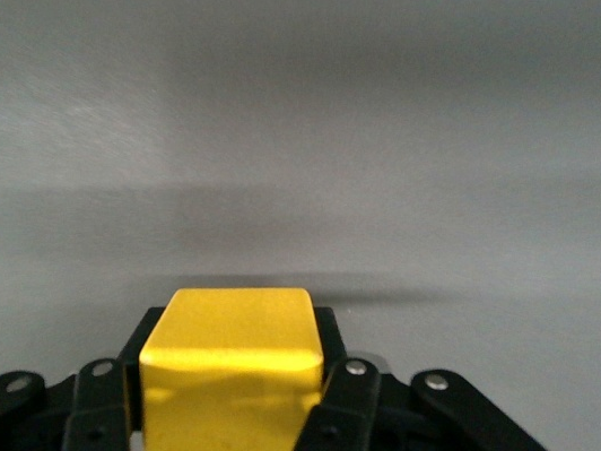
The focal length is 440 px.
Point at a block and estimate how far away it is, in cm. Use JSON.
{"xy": [233, 362], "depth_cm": 11.5}
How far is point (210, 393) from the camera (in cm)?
11.4
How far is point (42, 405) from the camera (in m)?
0.108
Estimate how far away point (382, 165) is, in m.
0.202
